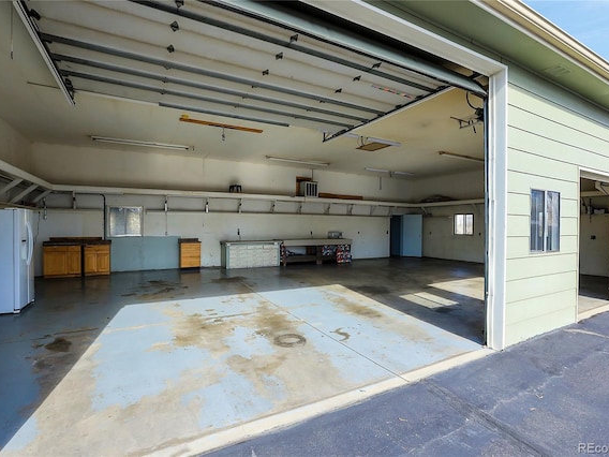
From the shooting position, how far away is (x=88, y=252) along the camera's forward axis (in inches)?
292

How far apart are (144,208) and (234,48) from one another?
6.76m

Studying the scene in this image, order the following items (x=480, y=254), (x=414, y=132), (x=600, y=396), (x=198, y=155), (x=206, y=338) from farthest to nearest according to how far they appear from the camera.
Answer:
(x=480, y=254), (x=198, y=155), (x=414, y=132), (x=206, y=338), (x=600, y=396)

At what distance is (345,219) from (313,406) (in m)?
9.92

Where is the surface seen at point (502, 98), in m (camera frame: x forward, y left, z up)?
(3.22, -2.15, 1.42)

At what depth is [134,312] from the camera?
14.6 feet

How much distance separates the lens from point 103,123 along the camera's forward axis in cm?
590

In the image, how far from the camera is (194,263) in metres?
8.76

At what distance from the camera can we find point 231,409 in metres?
2.14

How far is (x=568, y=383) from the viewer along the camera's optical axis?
2534mm

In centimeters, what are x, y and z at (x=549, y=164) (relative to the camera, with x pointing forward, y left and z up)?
(365, -302, 79)

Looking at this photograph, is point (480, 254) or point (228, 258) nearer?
point (228, 258)

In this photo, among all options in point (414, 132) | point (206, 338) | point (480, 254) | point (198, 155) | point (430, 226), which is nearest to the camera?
point (206, 338)

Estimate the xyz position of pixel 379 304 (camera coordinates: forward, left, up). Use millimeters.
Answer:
(5079, -1276, -1298)

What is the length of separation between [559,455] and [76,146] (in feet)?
33.2

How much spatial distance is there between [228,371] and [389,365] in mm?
1511

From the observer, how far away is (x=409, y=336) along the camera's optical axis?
358 cm

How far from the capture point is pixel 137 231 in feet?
28.0

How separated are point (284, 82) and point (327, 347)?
3.31 metres

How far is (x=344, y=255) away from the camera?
11024 millimetres

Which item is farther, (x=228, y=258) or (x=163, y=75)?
(x=228, y=258)

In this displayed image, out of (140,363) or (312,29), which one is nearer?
(312,29)

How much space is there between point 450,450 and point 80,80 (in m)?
5.38
